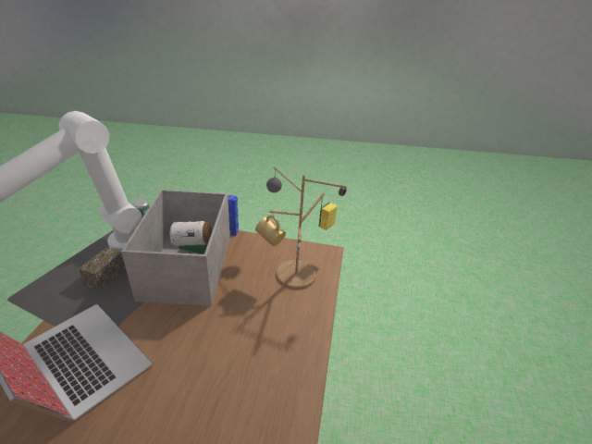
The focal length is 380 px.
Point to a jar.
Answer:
(191, 233)

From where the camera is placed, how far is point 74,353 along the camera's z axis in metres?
1.08

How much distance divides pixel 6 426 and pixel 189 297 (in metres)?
0.55

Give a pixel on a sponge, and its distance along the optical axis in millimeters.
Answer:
(327,215), 1363 millimeters

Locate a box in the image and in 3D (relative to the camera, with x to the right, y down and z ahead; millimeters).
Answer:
[103, 268], at (-662, 160, 1290)

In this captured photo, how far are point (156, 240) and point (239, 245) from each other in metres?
0.32

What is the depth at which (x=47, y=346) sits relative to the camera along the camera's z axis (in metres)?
1.10

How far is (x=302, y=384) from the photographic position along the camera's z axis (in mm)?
1062

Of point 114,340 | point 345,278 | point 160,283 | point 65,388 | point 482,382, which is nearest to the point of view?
point 65,388

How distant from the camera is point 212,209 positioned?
1500mm

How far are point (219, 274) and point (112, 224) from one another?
43.7cm

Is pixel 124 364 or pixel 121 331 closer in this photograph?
pixel 124 364

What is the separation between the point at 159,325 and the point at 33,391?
0.37m

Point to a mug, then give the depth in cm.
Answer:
[270,230], 124.9 cm

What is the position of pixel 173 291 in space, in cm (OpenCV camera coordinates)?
(-40.6, 23.1, 124.4)

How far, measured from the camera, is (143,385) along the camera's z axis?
40.67 inches

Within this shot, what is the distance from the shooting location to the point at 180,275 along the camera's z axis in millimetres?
1201

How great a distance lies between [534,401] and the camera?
195.0 centimetres

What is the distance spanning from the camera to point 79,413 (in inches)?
37.38

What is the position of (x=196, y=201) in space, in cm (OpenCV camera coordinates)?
(-39.1, -8.2, 147.9)

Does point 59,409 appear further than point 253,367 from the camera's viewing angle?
No
